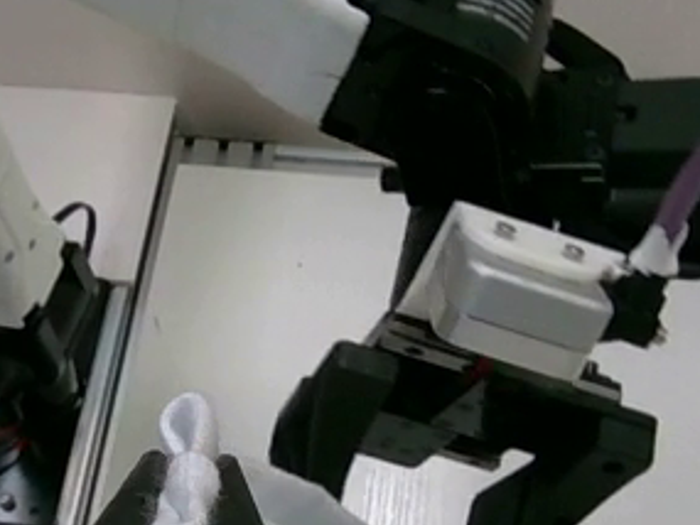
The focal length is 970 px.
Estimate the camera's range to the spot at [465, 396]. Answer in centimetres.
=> 33.0 cm
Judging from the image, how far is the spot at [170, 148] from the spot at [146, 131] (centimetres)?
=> 2.6 cm
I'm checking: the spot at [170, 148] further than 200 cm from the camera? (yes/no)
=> no
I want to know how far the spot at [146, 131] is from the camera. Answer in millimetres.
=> 803 mm
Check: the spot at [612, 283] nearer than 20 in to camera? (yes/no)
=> yes
